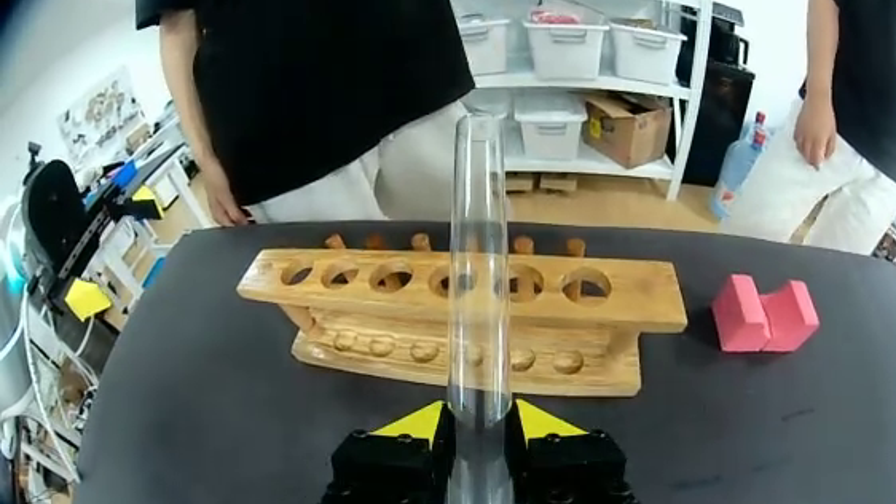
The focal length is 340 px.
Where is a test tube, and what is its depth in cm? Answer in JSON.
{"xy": [477, 310], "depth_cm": 10.0}
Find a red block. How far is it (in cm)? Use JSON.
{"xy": [762, 313], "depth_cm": 17.5}
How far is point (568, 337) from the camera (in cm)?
19.5
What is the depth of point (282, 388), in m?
0.208
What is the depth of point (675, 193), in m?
1.443
